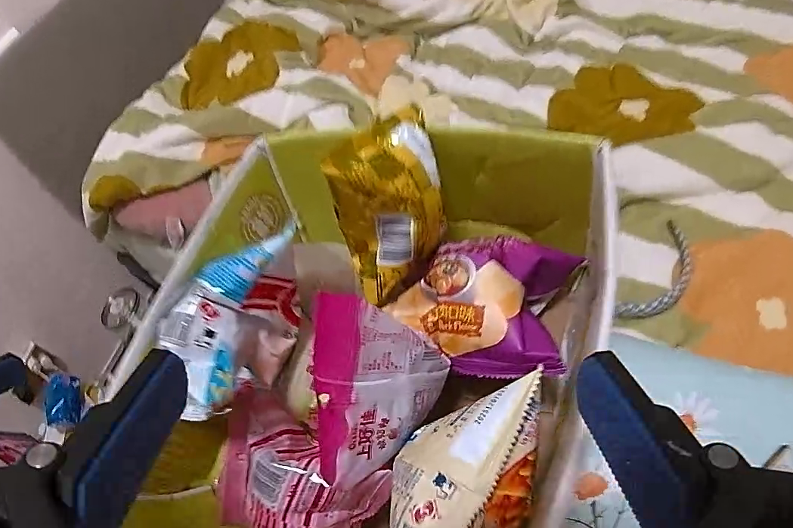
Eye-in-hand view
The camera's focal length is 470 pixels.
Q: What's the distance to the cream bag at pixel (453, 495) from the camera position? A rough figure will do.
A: ~17 centimeters
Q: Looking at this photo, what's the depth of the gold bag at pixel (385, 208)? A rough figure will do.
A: ~26 centimeters
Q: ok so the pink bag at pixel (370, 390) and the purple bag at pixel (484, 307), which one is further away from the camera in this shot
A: the purple bag
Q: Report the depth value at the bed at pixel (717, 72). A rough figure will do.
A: ~63 centimeters
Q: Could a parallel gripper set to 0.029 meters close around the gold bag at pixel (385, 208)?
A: nope
